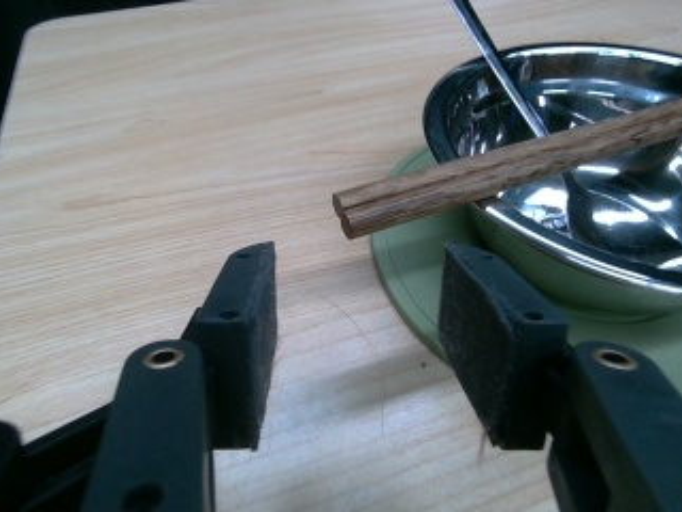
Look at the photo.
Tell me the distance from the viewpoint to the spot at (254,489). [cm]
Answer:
12.6 cm
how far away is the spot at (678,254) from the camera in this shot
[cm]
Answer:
16.9 cm
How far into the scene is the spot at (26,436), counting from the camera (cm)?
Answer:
13.0 cm
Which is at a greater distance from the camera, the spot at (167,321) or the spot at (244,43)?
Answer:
The spot at (244,43)
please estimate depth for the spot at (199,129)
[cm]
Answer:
24.2 cm
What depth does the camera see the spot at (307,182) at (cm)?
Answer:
21.4 cm
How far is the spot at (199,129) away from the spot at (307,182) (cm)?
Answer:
7.4 cm
